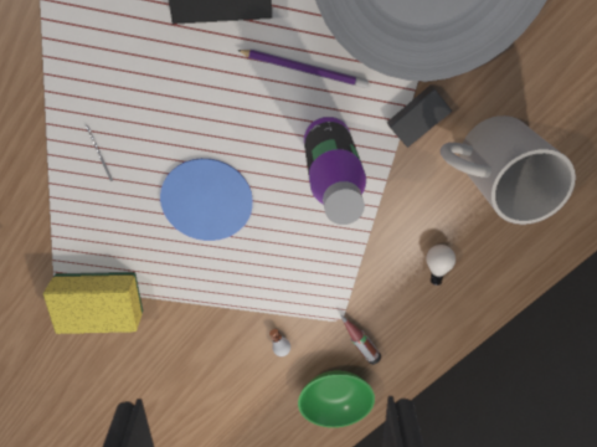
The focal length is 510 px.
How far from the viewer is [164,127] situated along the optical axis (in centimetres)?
48.4

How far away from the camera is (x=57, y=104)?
1.539 feet

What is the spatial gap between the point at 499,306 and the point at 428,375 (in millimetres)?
135

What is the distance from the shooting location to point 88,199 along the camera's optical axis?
0.519m

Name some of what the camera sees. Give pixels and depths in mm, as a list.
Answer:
- coaster (206, 199): 520 mm
- sponge (93, 302): 540 mm
- pencil (304, 67): 455 mm
- mug (524, 179): 505 mm
- bulb (439, 262): 545 mm
- block (418, 116): 473 mm

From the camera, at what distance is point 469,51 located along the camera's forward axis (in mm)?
445

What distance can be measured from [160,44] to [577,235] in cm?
47.9

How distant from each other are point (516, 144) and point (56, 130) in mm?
418

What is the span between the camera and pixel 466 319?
626 mm

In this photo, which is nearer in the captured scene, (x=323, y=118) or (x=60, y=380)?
(x=323, y=118)

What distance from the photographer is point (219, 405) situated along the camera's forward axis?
68.4 cm

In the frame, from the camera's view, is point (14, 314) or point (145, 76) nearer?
point (145, 76)

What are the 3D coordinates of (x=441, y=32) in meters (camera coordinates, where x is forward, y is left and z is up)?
(0.445, -0.124, 0.165)

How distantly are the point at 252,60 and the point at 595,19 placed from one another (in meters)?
0.305

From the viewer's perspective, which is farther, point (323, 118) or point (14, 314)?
point (14, 314)

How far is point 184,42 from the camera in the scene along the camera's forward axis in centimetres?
44.7

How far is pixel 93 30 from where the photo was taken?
43.8 cm

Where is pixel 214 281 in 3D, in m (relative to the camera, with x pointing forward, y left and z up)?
(0.578, 0.095, -0.065)
